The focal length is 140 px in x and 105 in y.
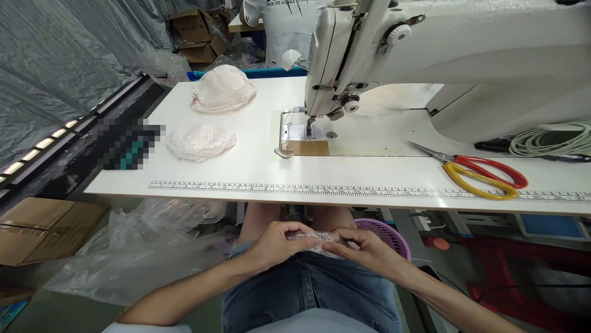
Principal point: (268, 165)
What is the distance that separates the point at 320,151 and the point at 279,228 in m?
0.20

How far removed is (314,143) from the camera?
0.31 m

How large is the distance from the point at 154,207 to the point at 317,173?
2.872 feet

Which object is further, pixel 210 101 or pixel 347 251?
pixel 210 101

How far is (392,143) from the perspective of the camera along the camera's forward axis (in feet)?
0.98

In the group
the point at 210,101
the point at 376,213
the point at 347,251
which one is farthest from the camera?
the point at 376,213

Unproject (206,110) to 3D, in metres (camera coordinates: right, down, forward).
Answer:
(-0.165, -0.195, 0.387)

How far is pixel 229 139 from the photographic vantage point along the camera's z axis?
31.0 cm

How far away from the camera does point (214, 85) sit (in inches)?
14.40

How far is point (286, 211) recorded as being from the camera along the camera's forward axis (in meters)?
0.97

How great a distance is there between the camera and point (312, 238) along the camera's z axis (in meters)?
0.23

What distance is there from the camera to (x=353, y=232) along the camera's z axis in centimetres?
22.3

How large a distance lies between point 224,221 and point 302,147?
88.3cm

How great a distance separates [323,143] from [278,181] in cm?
15.1

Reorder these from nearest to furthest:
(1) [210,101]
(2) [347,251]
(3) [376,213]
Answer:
(2) [347,251] → (1) [210,101] → (3) [376,213]

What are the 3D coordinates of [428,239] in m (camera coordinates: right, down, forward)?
(0.864, 0.536, 0.776)

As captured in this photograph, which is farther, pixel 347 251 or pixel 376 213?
pixel 376 213

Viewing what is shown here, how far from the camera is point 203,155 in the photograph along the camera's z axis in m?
0.30

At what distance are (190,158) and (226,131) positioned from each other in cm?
11.0

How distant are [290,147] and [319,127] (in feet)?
0.33

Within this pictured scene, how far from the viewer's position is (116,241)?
0.51m

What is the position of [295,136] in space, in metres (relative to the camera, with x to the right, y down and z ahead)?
(0.063, -0.087, 0.329)
